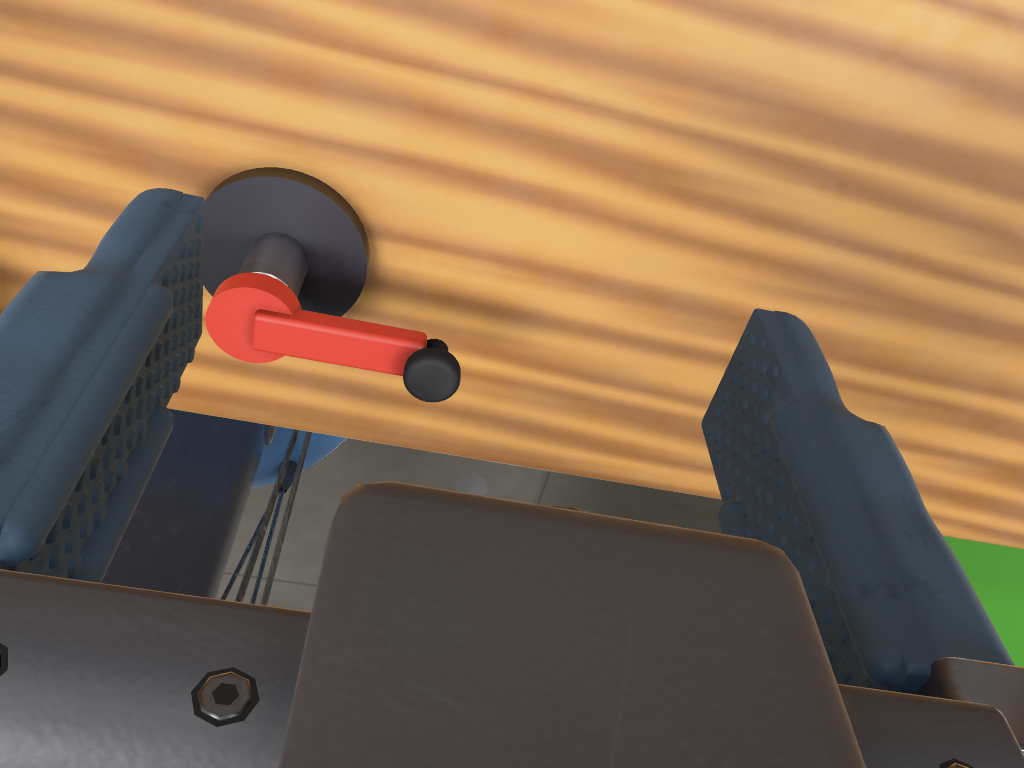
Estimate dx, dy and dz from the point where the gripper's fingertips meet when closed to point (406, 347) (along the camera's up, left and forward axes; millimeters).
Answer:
(6, 45, 273)

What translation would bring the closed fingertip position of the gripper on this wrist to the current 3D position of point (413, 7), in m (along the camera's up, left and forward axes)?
(0.167, 0.040, 0.260)

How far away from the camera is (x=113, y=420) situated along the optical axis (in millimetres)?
114

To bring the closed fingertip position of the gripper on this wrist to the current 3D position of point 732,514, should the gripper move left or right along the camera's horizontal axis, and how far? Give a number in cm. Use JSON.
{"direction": "right", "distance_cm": 4.3}

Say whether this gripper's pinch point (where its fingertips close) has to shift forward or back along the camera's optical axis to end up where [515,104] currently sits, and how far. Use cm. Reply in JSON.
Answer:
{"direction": "forward", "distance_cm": 28.8}

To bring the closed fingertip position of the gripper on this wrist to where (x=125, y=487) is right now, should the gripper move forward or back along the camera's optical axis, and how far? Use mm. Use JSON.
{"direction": "back", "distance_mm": 37}

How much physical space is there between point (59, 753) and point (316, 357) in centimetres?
38.2

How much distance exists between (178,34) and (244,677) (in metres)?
0.428

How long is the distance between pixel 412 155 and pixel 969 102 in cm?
28.7

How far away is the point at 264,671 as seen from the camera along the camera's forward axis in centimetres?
6.8

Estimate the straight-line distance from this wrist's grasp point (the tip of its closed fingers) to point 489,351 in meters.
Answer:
0.380

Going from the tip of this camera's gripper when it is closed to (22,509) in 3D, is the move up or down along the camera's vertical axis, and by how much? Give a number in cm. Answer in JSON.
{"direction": "down", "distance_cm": 2.4}

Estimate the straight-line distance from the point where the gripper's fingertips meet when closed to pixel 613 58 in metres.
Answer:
0.318

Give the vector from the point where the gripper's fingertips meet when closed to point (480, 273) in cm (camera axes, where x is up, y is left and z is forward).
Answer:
(5.2, 1.2, 34.7)

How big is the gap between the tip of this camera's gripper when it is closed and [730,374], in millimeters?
47

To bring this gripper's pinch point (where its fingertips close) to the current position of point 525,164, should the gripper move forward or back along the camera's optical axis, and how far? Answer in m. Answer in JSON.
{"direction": "forward", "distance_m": 0.308}

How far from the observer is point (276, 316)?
422 mm

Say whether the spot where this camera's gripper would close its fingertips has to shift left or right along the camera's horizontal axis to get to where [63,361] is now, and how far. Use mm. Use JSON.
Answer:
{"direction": "left", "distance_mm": 46}

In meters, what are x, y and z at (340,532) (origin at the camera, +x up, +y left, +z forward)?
(-0.009, 0.010, 0.053)

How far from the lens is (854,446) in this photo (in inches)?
4.98
